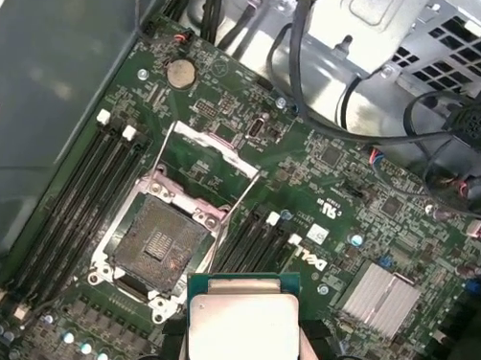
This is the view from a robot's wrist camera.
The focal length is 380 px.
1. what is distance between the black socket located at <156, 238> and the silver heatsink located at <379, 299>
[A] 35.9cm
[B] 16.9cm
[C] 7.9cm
[B] 16.9cm
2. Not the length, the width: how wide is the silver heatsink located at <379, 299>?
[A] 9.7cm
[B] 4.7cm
[B] 4.7cm
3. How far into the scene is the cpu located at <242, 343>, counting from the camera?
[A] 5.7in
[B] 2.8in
[A] 5.7in
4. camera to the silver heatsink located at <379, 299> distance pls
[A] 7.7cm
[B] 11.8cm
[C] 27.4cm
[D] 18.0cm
[C] 27.4cm
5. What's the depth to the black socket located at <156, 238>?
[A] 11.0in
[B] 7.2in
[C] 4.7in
[A] 11.0in
